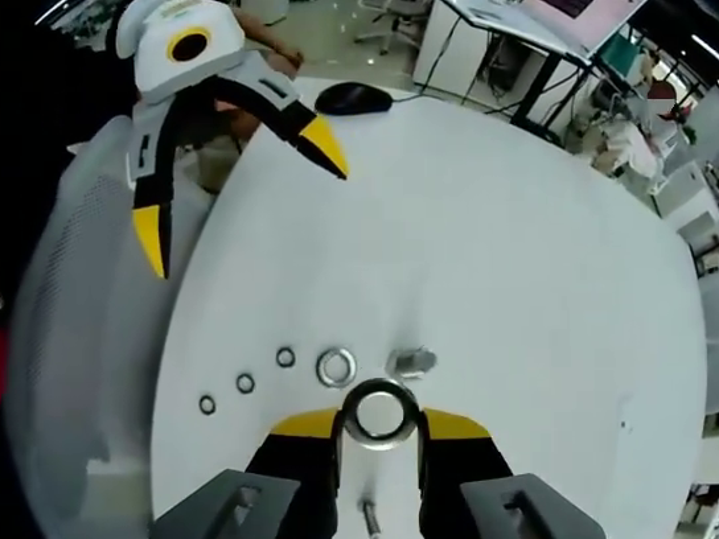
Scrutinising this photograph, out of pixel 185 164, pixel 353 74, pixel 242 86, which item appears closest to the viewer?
pixel 242 86

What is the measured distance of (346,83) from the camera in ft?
1.096

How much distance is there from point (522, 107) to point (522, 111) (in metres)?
0.012

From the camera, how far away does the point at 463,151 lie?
0.346m

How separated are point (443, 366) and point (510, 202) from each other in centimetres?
22.9

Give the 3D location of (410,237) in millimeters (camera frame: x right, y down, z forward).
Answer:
(52, -34, 285)

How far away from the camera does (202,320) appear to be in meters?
0.235

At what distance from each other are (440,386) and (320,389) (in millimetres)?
107

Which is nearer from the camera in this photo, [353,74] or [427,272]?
[427,272]

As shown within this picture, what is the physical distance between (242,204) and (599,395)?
49.2 centimetres

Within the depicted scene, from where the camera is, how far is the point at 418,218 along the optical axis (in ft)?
0.965

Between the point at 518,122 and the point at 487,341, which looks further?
the point at 518,122

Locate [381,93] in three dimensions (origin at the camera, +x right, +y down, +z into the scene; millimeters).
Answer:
(28, -255, 346)

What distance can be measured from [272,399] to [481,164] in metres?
0.374

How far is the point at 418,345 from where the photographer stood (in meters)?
0.243

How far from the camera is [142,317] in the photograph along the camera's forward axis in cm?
21.7

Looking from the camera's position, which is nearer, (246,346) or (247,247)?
(246,346)

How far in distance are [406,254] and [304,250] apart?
100mm

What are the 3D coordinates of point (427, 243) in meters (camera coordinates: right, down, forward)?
(0.070, -0.027, 0.283)

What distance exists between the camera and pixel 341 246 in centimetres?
27.5

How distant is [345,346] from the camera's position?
0.780 feet

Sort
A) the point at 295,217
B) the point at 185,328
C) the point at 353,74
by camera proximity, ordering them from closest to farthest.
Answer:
the point at 185,328
the point at 295,217
the point at 353,74

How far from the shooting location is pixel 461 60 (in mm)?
1355
